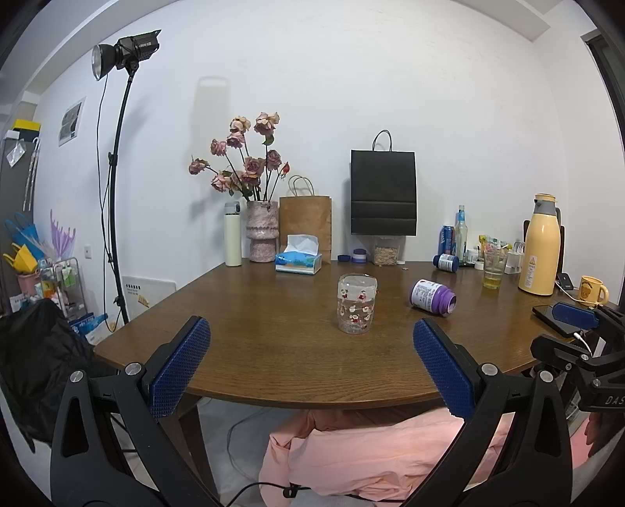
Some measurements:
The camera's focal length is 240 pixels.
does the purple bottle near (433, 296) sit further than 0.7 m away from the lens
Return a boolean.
false
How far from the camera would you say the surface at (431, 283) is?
roughly 0.465 m
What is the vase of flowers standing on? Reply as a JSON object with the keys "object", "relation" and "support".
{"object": "vase of flowers", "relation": "on", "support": "table"}
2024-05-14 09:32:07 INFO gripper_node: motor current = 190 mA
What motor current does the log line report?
190 mA
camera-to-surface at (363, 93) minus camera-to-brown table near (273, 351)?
roughly 0.552 m
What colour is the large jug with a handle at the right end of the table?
The jug is yellow.
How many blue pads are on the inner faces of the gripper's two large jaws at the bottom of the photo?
There are two blue pads.
